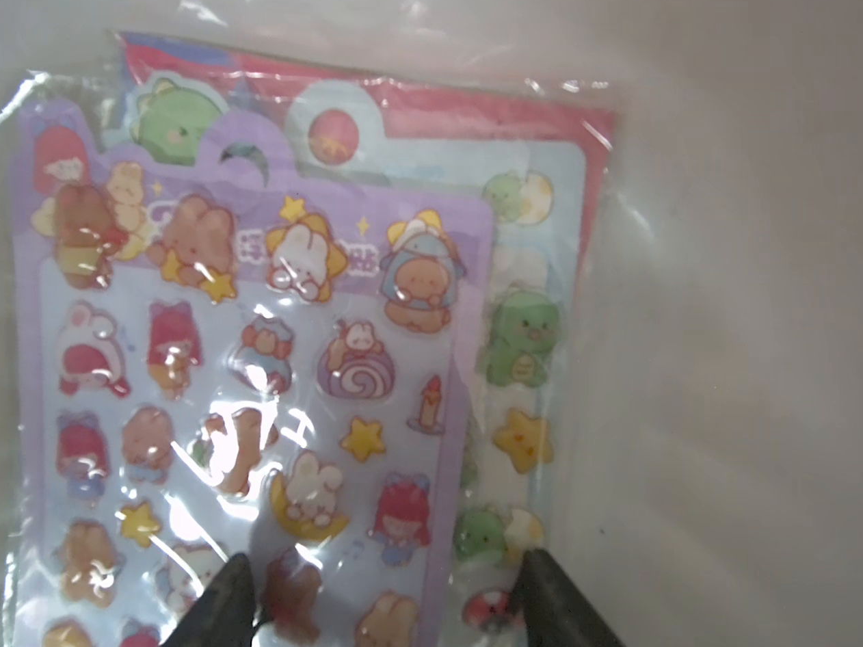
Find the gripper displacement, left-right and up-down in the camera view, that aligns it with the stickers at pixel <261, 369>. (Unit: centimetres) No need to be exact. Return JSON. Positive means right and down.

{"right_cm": -3, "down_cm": -4}

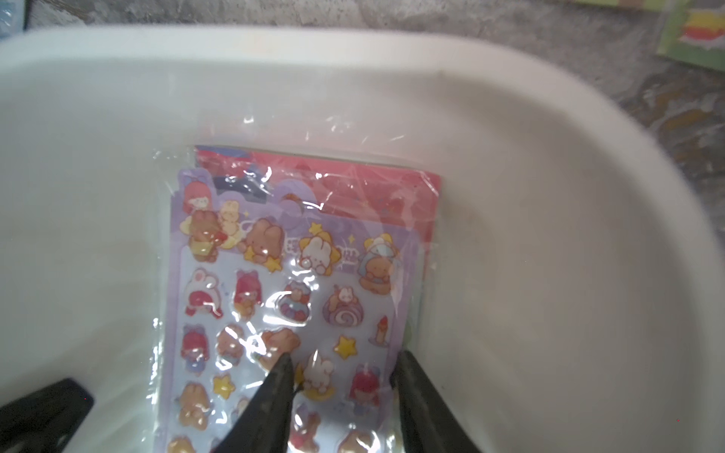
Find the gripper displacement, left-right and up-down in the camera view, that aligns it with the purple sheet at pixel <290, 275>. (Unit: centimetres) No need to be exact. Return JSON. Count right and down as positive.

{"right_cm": -2, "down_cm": -3}

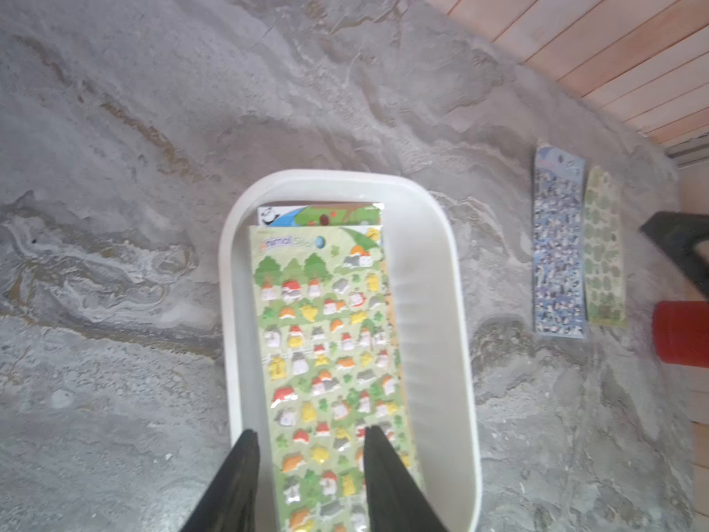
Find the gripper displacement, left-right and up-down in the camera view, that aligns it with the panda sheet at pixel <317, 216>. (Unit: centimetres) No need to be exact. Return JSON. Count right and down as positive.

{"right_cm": 0, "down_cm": -3}

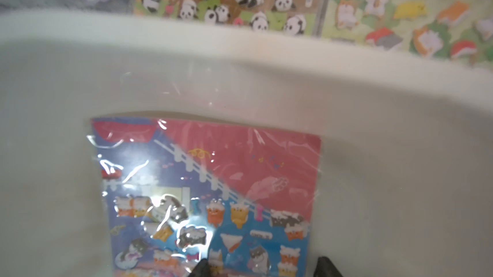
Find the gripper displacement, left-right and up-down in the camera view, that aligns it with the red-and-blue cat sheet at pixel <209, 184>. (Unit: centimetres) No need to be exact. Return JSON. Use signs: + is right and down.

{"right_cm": -3, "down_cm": -4}

